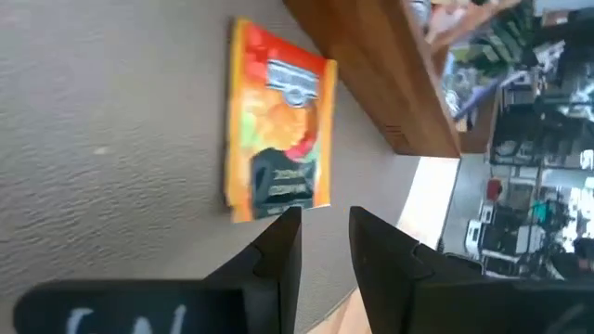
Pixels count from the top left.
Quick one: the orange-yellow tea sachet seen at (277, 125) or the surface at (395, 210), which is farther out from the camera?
The surface at (395, 210).

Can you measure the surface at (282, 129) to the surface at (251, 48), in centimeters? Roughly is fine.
About 3 centimeters.

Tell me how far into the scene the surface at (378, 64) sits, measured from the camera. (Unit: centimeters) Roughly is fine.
Looks like 14 centimeters.

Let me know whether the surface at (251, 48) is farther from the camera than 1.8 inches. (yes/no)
Yes

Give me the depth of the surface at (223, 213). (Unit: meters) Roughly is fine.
It's roughly 0.11 meters from the lens.

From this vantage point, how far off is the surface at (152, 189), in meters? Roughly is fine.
Close to 0.09 meters.

